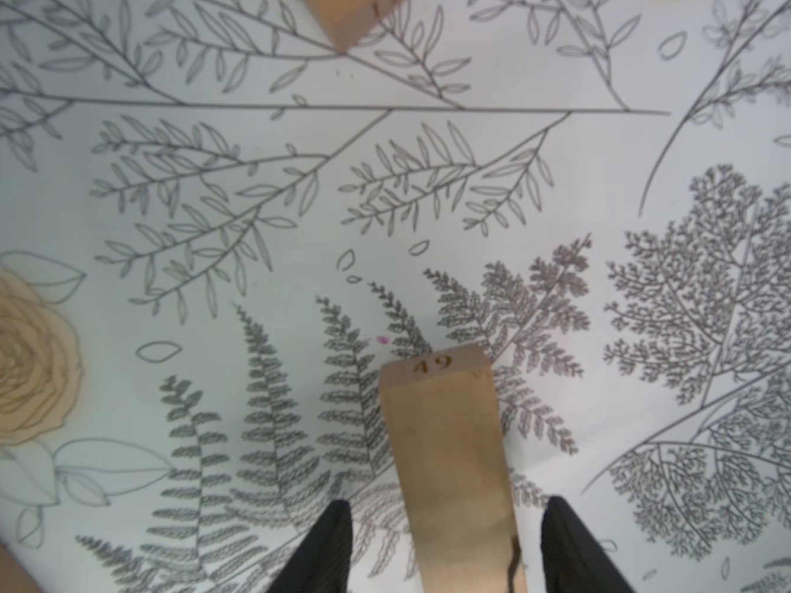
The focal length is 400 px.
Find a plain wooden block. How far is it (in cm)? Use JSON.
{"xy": [437, 392], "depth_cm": 8.5}
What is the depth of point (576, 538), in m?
0.075
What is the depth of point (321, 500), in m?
0.102
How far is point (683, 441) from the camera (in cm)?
11.2
